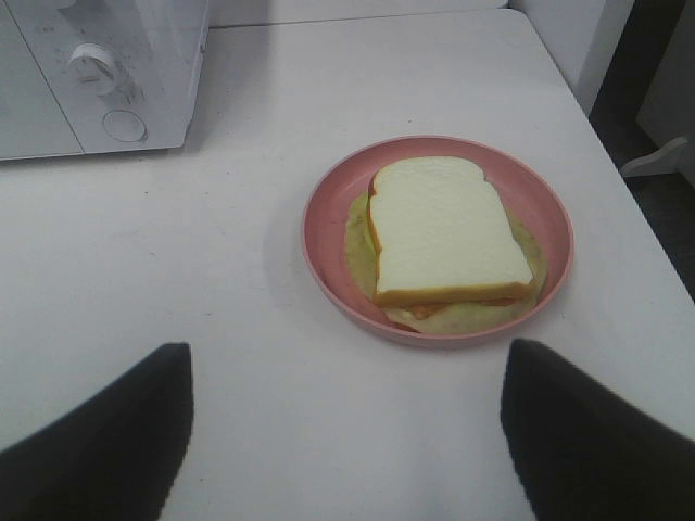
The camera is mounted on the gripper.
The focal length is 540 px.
Q1. Where in the image can you see the sandwich?
A1. x=440, y=232

Q2. Could you estimate how far the pink plate near x=538, y=200 is from the camera? (Unit: mm) Roughly is fine. Leave out the unit.
A2. 452

Q3. Estimate the true distance between the point at x=602, y=256 and the point at x=115, y=323. (Unit: mm) Roughly is fine. Leave out the unit.
A3. 386

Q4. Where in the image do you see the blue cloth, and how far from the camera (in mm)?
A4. Not in this picture.

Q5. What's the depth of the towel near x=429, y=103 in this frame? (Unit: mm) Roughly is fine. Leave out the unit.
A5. Not in frame.

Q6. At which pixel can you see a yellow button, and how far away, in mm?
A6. Yellow button not visible.

